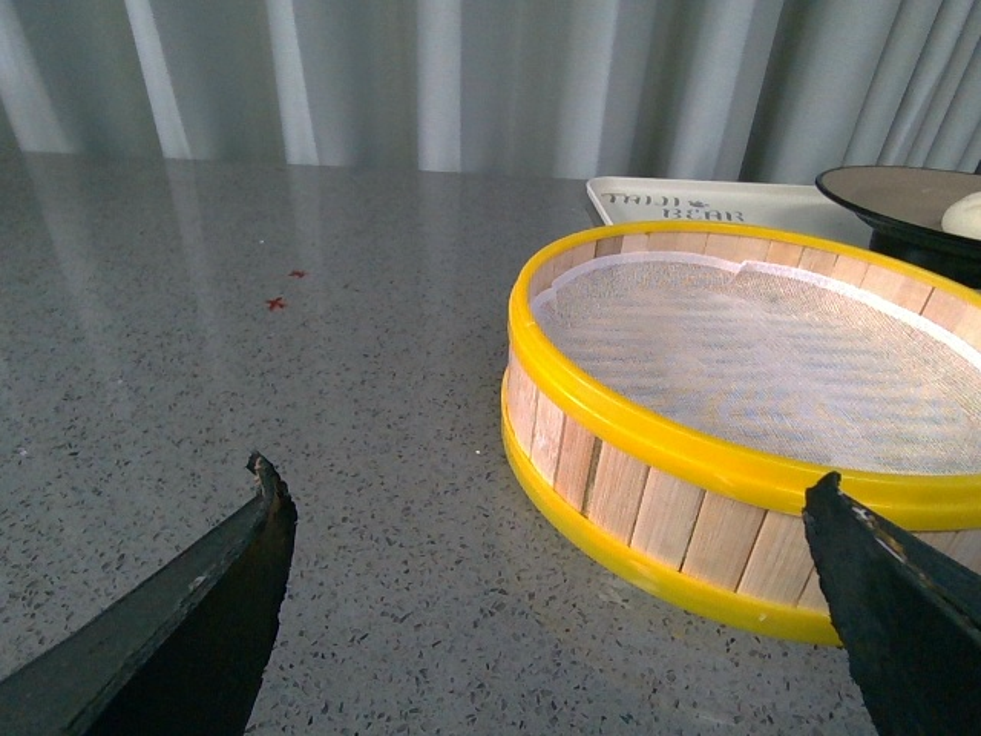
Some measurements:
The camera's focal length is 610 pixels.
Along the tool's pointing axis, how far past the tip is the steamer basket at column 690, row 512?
approx. 0.065 meters
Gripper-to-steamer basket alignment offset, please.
right 0.052 meters, down 0.065 meters
